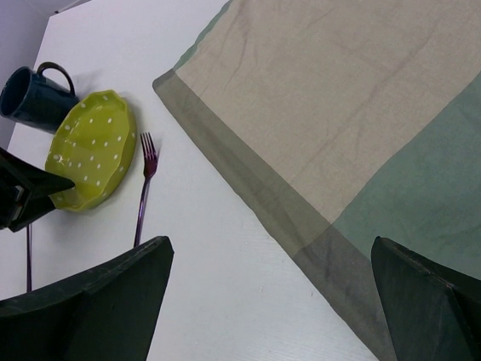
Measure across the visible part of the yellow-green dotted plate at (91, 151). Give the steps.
Real span ≈ 18.7 cm
Edge pixels: (63, 208), (119, 96)
Span in the image = sqrt((119 - 63)^2 + (208 - 96)^2) = 125 px
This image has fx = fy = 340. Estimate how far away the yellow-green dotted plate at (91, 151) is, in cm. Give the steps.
Depth = focal length * real span / span in the image = 340 * 18.7 / 125 = 50.9 cm
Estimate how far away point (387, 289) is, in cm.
12.6
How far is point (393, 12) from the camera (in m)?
0.334
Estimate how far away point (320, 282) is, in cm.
29.9
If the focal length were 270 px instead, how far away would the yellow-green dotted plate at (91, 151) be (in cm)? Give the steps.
Depth = focal length * real span / span in the image = 270 * 18.7 / 125 = 40.4 cm
